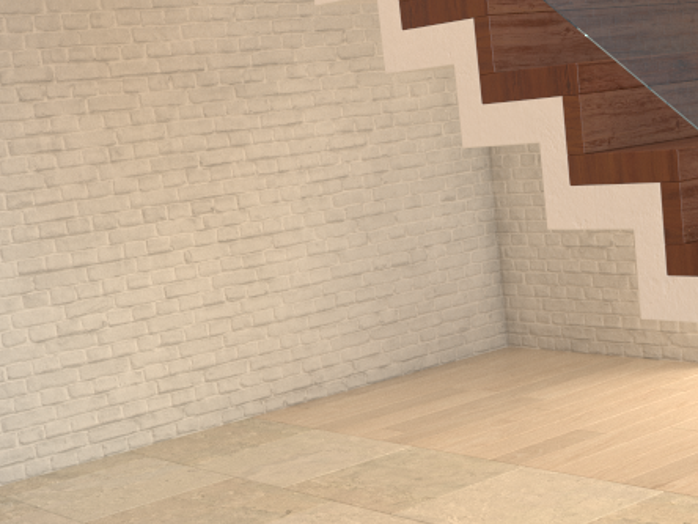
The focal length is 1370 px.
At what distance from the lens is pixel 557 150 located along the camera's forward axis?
2.97m

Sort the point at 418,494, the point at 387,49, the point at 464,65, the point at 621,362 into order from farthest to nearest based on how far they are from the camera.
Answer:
the point at 621,362
the point at 418,494
the point at 387,49
the point at 464,65

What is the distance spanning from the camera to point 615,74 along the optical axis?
2.97 m

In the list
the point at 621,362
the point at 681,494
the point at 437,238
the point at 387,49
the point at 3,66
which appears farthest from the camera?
the point at 437,238

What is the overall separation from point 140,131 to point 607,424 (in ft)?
8.33

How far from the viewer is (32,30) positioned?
6.20 meters

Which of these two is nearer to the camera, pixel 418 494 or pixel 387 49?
pixel 387 49

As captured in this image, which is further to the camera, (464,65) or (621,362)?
(621,362)

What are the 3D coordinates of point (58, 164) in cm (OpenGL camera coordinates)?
(-128, 42, -627)

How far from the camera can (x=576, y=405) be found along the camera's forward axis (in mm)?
6279

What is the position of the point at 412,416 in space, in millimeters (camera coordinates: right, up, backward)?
(304, -734, -6471)

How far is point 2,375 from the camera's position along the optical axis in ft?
20.0

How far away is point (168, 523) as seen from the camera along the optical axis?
5175mm

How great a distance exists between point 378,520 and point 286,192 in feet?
8.28

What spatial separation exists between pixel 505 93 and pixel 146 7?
377 cm

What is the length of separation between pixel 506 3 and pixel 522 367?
4390mm

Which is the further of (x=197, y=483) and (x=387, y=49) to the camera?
(x=197, y=483)

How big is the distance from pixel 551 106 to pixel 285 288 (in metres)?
4.14

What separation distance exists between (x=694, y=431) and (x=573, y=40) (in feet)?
9.01

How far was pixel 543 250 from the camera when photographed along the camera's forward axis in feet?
25.0

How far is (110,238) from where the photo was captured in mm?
6424

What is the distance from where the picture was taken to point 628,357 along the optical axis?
722cm

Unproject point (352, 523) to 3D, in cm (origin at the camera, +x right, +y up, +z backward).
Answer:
(1, -94, -487)
